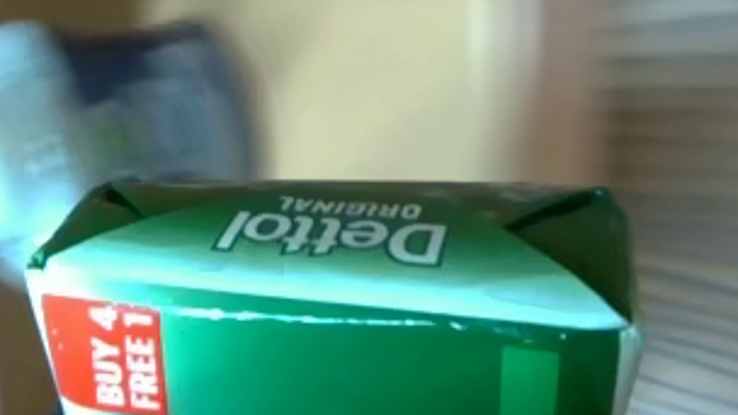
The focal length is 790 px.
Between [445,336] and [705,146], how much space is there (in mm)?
205

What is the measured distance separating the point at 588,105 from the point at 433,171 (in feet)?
0.192

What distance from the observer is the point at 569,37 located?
0.831 feet

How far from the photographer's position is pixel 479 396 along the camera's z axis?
0.217 ft

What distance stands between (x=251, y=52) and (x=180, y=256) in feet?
0.808

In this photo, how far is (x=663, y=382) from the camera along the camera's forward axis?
26.4 cm

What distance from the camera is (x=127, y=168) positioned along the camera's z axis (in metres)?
0.236

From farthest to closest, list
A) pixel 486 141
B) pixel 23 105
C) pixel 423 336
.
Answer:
1. pixel 486 141
2. pixel 23 105
3. pixel 423 336

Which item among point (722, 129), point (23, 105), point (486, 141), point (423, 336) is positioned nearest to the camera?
point (423, 336)

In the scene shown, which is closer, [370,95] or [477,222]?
[477,222]

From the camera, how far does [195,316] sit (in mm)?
68

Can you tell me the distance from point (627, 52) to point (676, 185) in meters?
0.044

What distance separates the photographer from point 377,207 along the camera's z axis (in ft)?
0.248

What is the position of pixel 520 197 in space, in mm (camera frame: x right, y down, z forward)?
(15, -1, 78)

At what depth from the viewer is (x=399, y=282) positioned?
0.216 ft

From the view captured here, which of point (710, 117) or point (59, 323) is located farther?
point (710, 117)

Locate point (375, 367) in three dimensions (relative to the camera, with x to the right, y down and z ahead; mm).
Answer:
(0, 13, 67)

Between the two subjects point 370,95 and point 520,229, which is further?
point 370,95

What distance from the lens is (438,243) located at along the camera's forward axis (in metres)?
0.070

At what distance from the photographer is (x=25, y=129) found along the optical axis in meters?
0.211

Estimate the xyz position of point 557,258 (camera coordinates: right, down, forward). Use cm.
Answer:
(1.6, 0.4, 6.8)

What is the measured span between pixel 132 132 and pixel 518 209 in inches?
7.51
